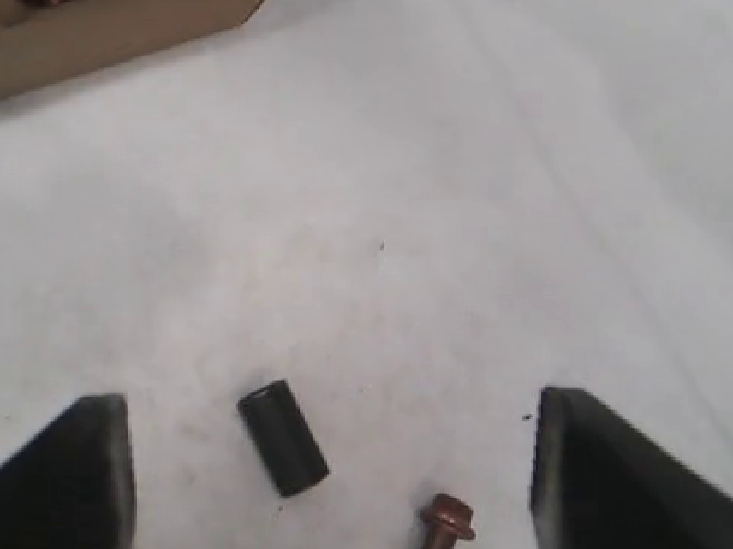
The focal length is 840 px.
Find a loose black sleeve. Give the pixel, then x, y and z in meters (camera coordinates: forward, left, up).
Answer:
[285, 436], at (0.274, 0.026, -0.052)

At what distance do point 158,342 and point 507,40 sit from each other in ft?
0.772

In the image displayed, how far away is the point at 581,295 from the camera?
38.2cm

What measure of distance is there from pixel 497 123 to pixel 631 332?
0.112 meters

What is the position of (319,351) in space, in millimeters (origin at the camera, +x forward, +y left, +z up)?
(306, 17, -28)

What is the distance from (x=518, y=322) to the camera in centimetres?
35.9

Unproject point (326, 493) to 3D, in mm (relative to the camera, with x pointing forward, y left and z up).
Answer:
(292, 14, -74)

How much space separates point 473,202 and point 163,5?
0.533ft

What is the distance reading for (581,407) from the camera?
112mm

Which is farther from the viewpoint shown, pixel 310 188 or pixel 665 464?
pixel 310 188

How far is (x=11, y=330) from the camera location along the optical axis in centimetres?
25.3

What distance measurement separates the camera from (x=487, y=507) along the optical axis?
324 mm

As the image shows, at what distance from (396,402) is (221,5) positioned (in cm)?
15.7

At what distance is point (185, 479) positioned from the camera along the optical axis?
268 millimetres

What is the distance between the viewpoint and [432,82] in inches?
14.82

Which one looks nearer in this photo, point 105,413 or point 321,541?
point 105,413

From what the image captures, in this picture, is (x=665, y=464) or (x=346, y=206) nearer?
(x=665, y=464)

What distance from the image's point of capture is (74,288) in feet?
0.875
